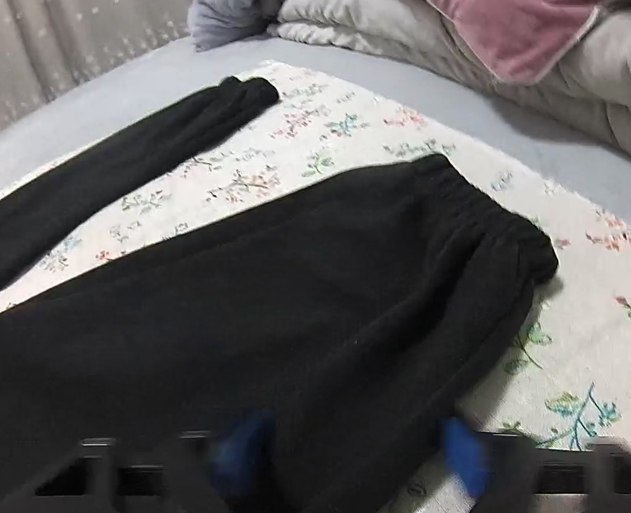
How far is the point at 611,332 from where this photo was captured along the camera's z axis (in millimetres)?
146

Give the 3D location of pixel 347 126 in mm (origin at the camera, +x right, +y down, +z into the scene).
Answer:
(24, -106, 346)

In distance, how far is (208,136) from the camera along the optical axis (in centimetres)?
38.3

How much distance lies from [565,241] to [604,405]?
3.66 inches

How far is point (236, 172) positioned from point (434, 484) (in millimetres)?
270

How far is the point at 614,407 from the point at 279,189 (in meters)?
0.23

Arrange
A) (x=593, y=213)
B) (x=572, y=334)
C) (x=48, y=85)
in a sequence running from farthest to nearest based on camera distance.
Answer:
1. (x=48, y=85)
2. (x=593, y=213)
3. (x=572, y=334)

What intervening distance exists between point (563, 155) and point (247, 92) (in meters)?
0.31

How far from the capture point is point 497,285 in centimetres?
14.6

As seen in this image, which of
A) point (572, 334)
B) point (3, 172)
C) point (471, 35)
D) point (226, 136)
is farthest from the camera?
point (3, 172)

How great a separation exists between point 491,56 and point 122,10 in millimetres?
2094

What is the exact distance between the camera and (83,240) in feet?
1.00

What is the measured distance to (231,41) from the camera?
0.84 metres

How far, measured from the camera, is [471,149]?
0.919 ft

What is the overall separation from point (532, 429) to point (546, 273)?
2.48 inches

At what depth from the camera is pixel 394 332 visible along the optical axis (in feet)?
0.46

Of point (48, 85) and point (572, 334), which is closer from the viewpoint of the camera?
point (572, 334)

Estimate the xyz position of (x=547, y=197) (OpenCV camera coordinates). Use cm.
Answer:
(12.9, -3.6, 22.2)

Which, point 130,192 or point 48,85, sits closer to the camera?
point 130,192

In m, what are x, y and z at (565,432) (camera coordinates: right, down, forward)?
(0.084, 0.058, 0.123)

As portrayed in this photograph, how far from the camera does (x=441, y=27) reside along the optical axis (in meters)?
0.36

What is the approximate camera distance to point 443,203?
7.45 inches

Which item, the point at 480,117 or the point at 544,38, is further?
the point at 480,117
